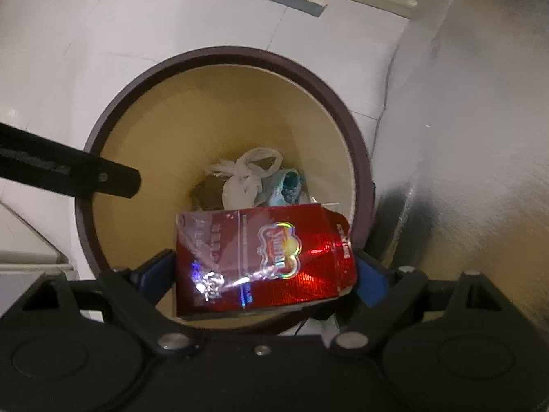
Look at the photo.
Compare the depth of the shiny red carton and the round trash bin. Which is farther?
The round trash bin is the farther one.
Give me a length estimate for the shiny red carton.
It's about 7.3 centimetres long.
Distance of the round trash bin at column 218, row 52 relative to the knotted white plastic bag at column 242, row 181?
Around 21.7 centimetres, point to point.
